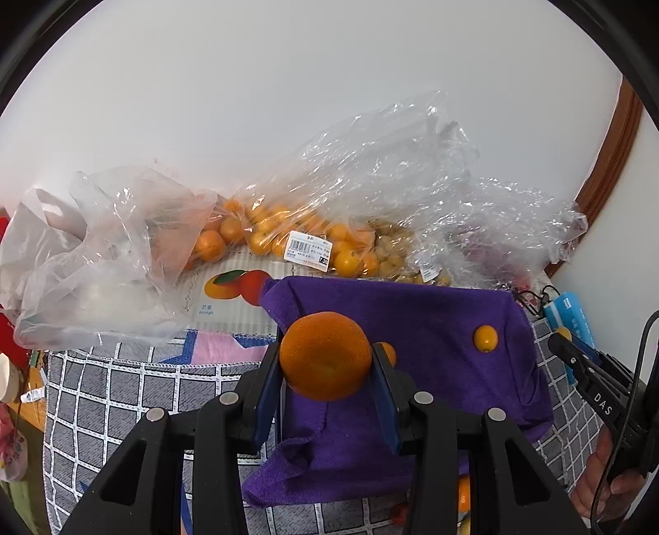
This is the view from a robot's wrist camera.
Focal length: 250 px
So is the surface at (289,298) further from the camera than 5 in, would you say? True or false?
true
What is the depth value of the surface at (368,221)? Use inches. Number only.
12.4
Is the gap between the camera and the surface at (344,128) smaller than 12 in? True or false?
true
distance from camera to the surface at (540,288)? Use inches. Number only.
15.5
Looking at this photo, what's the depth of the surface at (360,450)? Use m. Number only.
0.188
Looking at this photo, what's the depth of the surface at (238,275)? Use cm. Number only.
29.1
